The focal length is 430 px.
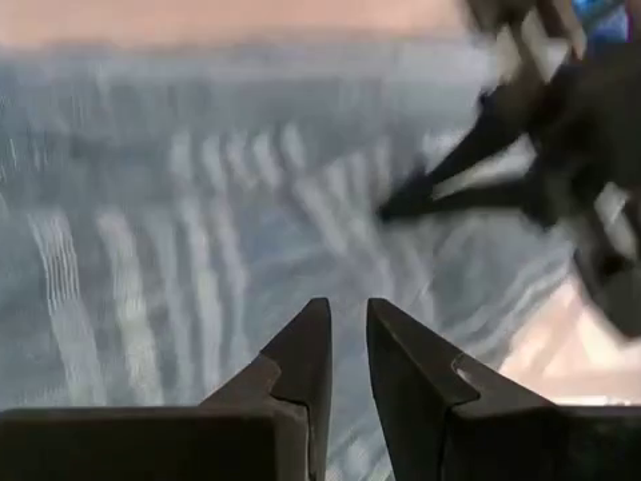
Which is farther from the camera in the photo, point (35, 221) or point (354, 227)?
point (354, 227)

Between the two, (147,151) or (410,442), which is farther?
(147,151)

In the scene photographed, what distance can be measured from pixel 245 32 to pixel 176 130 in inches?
3.94

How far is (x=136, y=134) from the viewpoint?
174 mm

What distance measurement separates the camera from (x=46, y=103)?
0.489ft

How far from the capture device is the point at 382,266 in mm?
241

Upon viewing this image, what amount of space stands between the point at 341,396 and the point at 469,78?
1.051 ft

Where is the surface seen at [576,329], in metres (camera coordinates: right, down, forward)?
(0.237, 0.083, 0.404)

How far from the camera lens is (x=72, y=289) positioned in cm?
14.1

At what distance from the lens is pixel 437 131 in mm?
335

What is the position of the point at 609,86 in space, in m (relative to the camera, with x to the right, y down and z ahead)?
(0.114, -0.061, 0.173)

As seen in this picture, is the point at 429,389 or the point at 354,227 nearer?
the point at 429,389

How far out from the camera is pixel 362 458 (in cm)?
19.4

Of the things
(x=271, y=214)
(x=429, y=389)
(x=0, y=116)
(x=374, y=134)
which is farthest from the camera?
(x=374, y=134)

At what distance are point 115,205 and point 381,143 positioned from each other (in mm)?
179

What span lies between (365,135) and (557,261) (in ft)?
0.657

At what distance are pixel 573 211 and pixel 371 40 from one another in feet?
0.641

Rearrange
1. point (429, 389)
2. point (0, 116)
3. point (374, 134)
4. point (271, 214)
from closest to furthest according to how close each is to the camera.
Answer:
1. point (429, 389)
2. point (0, 116)
3. point (271, 214)
4. point (374, 134)

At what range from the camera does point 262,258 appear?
191 mm

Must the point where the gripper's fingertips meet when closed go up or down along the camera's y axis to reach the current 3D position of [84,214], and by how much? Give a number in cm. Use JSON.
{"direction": "up", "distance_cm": 2.9}

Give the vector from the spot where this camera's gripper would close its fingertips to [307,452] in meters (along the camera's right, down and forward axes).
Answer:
(-0.009, 0.007, -0.054)

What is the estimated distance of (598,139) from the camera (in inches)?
6.96

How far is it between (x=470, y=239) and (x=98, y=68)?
0.786ft

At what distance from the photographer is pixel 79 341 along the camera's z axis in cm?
13.8

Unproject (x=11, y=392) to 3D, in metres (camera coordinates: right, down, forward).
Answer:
(-0.091, 0.044, 0.122)

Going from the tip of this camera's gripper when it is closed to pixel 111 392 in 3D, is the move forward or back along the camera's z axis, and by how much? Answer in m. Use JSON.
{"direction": "forward", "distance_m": 0.030}

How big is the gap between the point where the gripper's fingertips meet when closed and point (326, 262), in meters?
0.105
